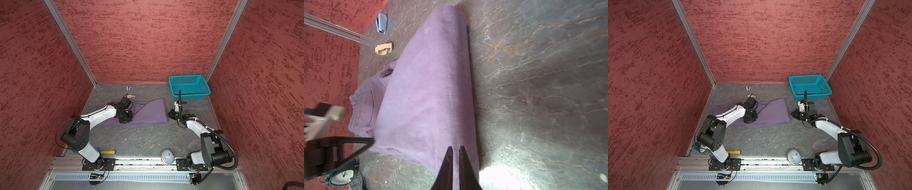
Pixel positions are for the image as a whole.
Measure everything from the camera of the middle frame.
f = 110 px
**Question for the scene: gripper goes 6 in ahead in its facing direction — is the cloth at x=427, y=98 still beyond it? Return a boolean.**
False

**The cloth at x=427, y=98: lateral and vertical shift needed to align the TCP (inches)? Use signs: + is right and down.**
-1.6, -0.1

